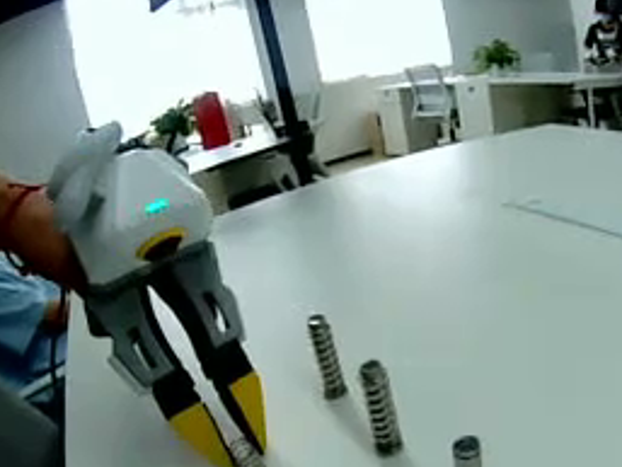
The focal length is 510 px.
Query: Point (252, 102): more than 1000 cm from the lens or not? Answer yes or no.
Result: No
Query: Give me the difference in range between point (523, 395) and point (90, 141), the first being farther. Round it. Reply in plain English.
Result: Relative to the camera, point (523, 395) is deeper than point (90, 141) by 5 cm.
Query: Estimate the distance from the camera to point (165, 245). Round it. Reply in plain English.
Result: The camera sees point (165, 245) at a depth of 26 cm.
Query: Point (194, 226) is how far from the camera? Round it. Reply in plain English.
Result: The distance from the camera to point (194, 226) comes out to 26 cm.
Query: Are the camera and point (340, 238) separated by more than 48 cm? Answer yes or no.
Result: Yes
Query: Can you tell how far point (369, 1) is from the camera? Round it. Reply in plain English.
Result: Point (369, 1) appears at a camera distance of 477 cm.
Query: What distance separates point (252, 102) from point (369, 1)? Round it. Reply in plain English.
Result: A string stretched from point (252, 102) to point (369, 1) would measure 164 cm.
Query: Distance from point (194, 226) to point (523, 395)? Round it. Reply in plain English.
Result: The vector from point (523, 395) to point (194, 226) has a length of 22 cm.
